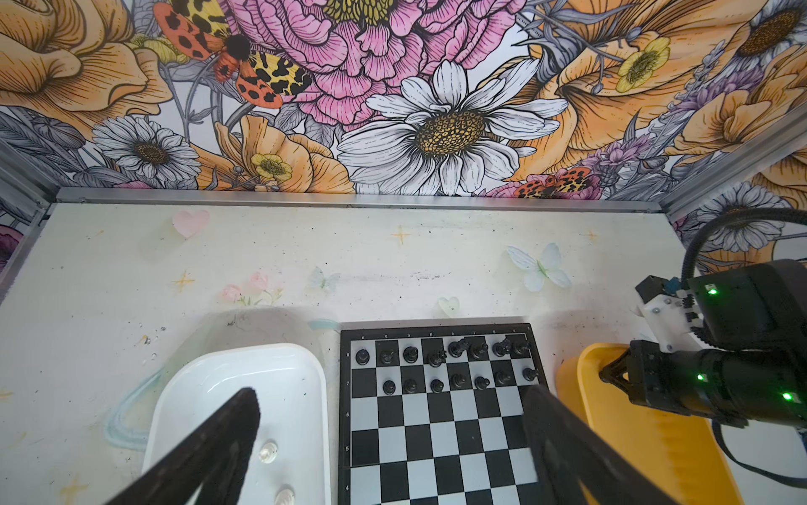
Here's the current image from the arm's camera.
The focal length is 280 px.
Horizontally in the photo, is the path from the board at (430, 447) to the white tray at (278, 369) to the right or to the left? left
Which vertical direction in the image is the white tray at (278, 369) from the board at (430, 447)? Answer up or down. up
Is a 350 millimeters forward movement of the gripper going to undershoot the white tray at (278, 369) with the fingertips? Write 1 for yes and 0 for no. 0
